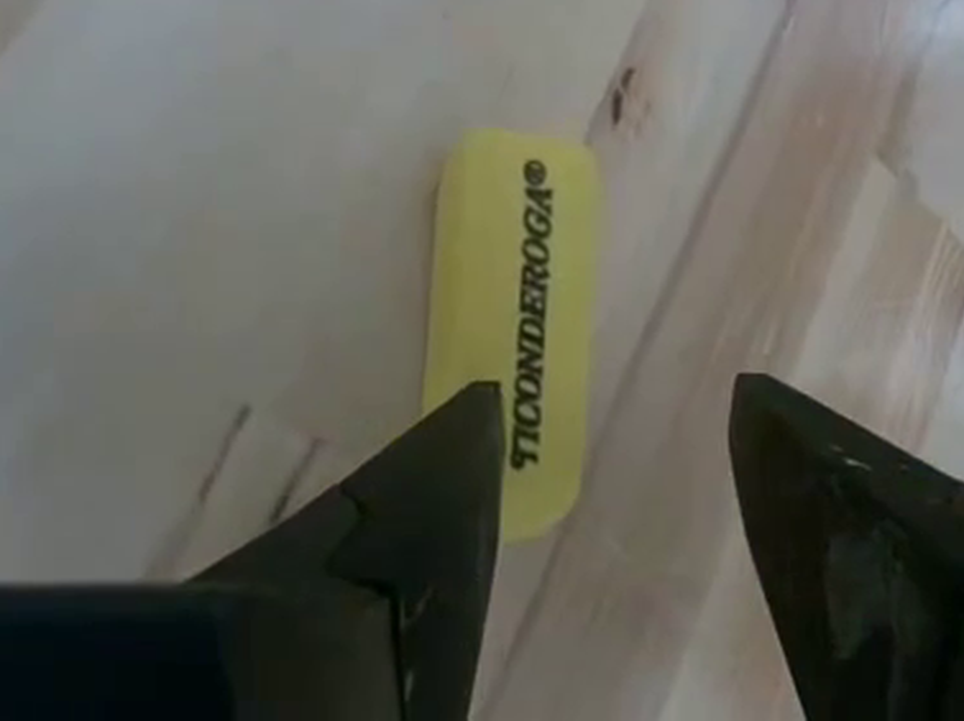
Move the end effector until it points at the yellow Ticonderoga eraser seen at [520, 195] — how far in each direction, sideways and vertical in cm?
Answer: Left 1.4 cm; up 2.5 cm.
The yellow Ticonderoga eraser — how far ahead of the fingertips along the approach axis in cm?
Answer: 1.9 cm.
